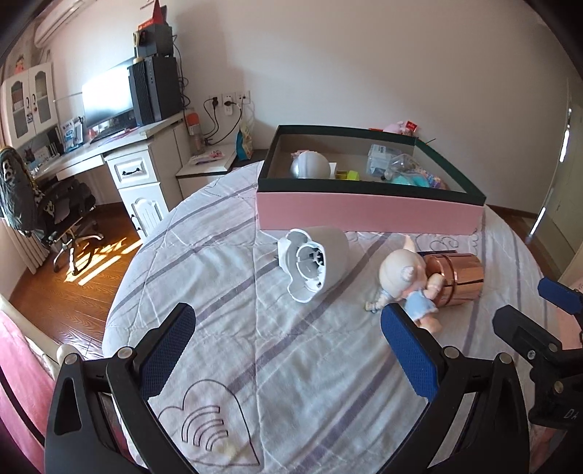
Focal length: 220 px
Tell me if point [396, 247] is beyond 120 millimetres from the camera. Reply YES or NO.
YES

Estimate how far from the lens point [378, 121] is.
I'd say 119.3 centimetres.

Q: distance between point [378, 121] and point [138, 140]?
Somewhere around 134.2 centimetres.

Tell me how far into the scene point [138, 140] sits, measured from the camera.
Its depth is about 75.7 centimetres.

